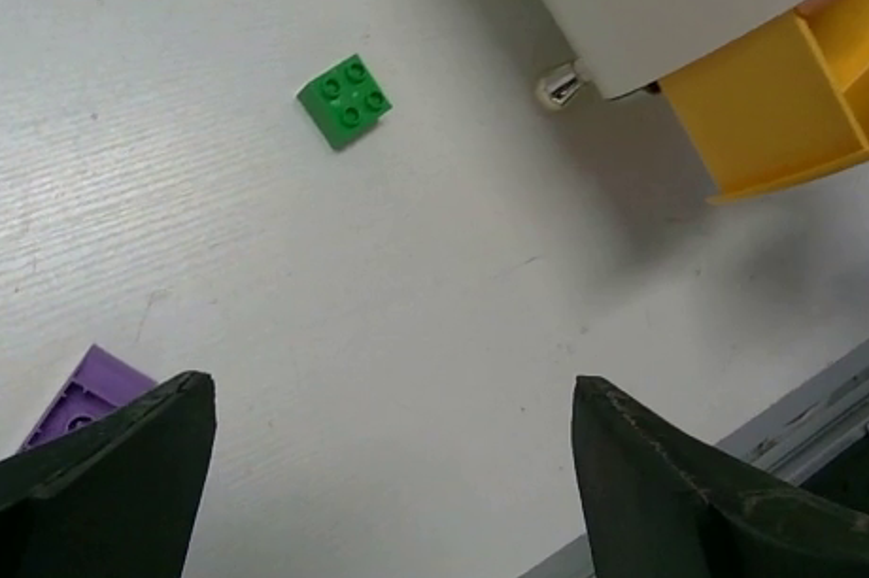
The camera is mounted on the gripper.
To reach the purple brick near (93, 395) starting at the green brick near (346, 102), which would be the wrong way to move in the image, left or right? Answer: Right
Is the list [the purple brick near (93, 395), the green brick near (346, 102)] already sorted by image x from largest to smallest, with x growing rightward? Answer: No
